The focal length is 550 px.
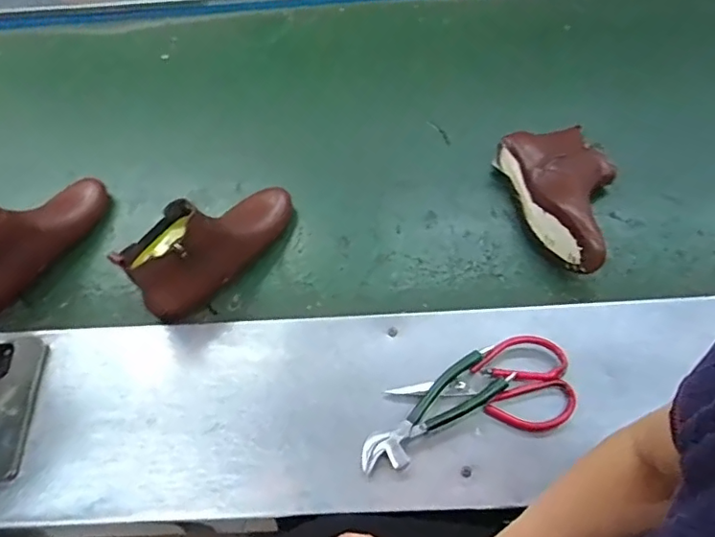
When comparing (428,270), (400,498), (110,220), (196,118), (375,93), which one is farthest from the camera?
(196,118)

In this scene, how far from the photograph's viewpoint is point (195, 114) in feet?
3.875

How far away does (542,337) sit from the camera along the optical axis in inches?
25.82

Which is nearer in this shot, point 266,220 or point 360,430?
point 360,430

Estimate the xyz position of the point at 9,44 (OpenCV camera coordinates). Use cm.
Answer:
(-72.7, -46.7, 113.8)

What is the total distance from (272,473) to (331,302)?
23.2cm

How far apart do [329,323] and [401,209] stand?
236mm

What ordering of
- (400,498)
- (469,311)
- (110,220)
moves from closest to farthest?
(400,498) → (469,311) → (110,220)

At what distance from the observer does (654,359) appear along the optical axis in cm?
62.7

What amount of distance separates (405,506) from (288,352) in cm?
21.9

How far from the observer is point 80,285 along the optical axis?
786 mm

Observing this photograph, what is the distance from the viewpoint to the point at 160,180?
126.1cm

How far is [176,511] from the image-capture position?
0.575 m

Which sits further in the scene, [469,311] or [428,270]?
[428,270]

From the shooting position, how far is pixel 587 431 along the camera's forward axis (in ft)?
1.972

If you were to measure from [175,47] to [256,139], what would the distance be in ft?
0.782

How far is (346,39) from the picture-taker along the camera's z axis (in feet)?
3.597

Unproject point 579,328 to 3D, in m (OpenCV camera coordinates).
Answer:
(0.268, 0.072, 0.659)

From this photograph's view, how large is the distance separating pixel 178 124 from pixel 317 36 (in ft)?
1.189

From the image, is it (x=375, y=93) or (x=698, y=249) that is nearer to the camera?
(x=698, y=249)

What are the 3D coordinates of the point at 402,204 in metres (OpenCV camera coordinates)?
(0.068, -0.097, 0.828)

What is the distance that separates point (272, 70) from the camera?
110.9 cm

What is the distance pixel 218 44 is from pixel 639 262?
0.874 metres
